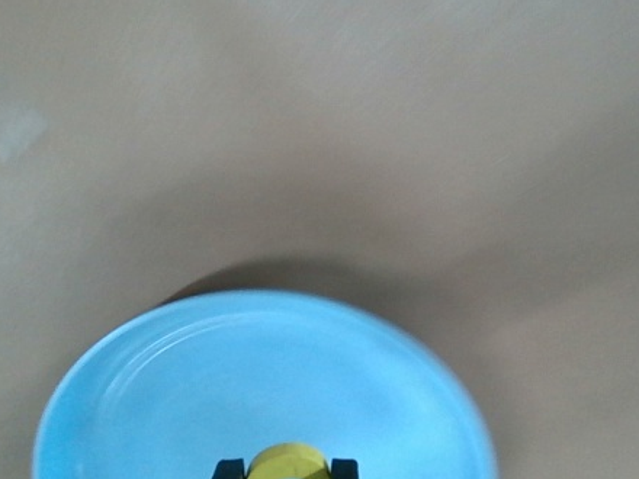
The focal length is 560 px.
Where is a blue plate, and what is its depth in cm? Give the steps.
Pixel: (220, 375)
Opposite edges: (40, 428), (479, 416)
Apparent span = √((479 − 40)² + (428 − 416)²) = 439 px
Actual span ≈ 18.0 cm
Depth = focal length × actual span ÷ apparent span = 560 × 18.0 ÷ 439 = 23.0 cm
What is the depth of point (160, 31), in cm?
20.5
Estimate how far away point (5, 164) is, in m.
0.221
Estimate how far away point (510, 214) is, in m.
0.224
